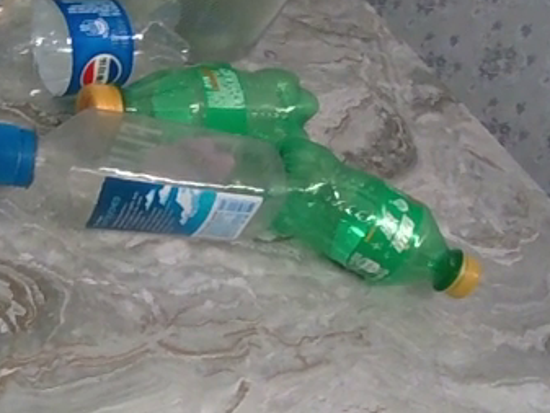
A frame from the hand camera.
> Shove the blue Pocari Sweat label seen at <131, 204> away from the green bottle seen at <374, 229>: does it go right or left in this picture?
left
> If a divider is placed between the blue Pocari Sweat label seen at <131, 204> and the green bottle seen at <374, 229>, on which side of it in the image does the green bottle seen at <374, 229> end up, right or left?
right
